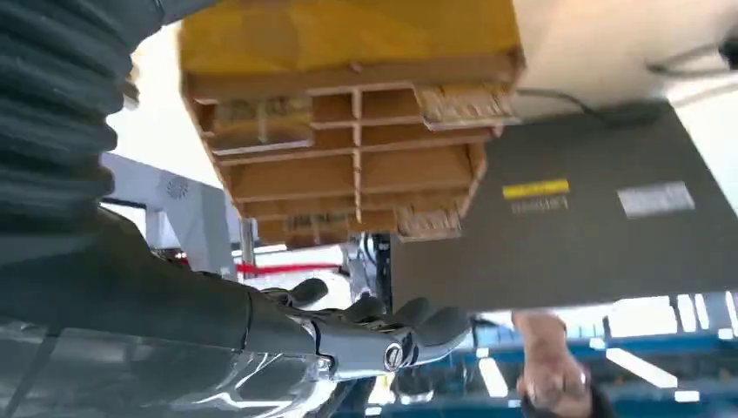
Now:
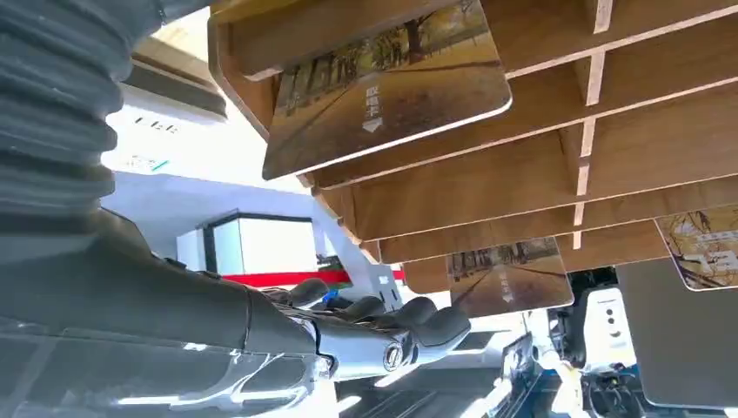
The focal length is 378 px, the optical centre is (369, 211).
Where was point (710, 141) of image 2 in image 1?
[415, 170]
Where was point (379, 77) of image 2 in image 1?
[265, 119]
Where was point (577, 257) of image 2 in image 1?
[359, 225]
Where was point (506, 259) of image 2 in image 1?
[319, 220]
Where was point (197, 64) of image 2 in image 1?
hidden
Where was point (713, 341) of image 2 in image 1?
[427, 283]
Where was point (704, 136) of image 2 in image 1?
[413, 167]
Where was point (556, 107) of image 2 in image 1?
[343, 142]
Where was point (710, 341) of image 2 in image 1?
[426, 283]
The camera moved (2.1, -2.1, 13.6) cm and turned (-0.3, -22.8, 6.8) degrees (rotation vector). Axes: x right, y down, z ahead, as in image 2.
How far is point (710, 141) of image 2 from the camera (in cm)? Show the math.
In image 1: (415, 170)
Lens distortion: small
With the camera's turn undone = (415, 170) rotated by (0.3, 22.8, -6.8) degrees = (578, 146)
Shift in x = 578 - 710 = -132 px
Pixels from centre = 578 - 369 = 209 px
Depth = (focal length * move right - pixels from centre * move ahead) / shift = (378 * 2.1 - 209 * 13.6) / (-132) = (793.8 - 2842.4) / (-132) = -2048.6 / (-132) = 15.5 cm
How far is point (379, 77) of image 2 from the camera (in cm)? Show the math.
In image 1: (265, 119)
Lens distortion: small
With the camera's turn undone = (265, 119) rotated by (0.3, 22.8, -6.8) degrees = (408, 124)
Shift in y = 124 - 77 = 47 px
Pixels from centre = 124 - 211 = -87 px
Depth = (focal length * move down - pixels from centre * move ahead) / shift = (378 * (-2.1) - (-87) * 13.6) / 47 = (-793.8 - (-1183.2)) / 47 = 389.4 / 47 = 8.3 cm
